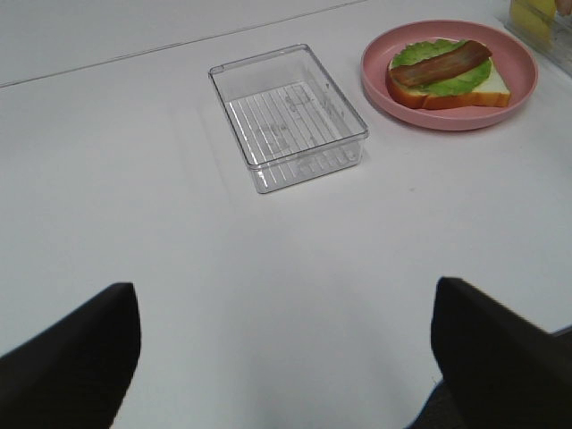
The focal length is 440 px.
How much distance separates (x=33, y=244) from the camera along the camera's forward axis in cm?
45.0

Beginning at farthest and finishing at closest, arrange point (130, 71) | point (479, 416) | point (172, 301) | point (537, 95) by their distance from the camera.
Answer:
1. point (130, 71)
2. point (537, 95)
3. point (172, 301)
4. point (479, 416)

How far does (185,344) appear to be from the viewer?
14.60 inches

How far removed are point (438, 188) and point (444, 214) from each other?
34 mm

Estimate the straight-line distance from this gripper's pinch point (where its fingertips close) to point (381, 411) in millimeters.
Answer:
253

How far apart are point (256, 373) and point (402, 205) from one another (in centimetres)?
21.8

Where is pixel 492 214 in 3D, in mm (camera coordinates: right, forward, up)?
(205, 436, -19)

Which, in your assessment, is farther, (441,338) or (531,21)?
(531,21)

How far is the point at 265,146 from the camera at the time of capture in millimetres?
523

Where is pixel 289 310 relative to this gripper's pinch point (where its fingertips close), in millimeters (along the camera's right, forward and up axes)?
(4, 263, -69)

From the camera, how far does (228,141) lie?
0.532 metres

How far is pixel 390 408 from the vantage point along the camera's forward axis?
0.328 meters

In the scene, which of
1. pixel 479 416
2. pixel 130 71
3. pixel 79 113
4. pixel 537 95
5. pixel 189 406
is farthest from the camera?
pixel 130 71

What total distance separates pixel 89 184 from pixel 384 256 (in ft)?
1.091

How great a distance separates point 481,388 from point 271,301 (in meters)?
0.303

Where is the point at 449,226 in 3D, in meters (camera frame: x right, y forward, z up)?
(0.160, 0.430, -0.031)

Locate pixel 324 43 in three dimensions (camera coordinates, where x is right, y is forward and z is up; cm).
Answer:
(6.0, 65.6, 22.5)

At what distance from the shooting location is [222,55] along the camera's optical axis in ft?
2.145

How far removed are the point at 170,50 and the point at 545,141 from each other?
521mm

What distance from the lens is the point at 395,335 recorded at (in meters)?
0.364

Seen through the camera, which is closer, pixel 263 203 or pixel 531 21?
pixel 263 203

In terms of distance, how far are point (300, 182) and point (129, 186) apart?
7.55 inches

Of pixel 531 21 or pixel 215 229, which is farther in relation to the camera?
pixel 531 21

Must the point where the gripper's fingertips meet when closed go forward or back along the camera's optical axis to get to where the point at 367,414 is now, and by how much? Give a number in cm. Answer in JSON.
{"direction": "forward", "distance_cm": 20.6}

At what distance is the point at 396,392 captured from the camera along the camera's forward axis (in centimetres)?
33.5

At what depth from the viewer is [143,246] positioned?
439 mm

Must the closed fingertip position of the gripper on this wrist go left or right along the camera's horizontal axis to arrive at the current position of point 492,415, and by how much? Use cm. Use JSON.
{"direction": "right", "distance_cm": 4.3}
